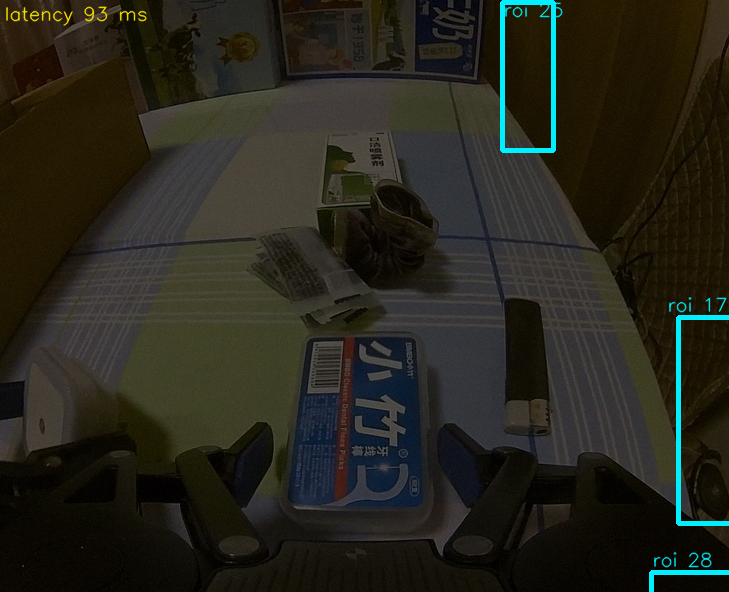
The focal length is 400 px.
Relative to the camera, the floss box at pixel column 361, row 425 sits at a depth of 12.6 cm.
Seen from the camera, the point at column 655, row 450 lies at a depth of 15.7 cm.
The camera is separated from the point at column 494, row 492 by 7.2 cm.
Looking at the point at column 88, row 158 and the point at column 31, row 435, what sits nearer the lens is the point at column 31, row 435.
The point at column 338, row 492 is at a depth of 11.1 cm.
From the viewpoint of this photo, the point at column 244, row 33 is 43.3 cm away.
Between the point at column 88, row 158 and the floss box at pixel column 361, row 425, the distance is 34.6 cm.
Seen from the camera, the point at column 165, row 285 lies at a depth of 24.9 cm.
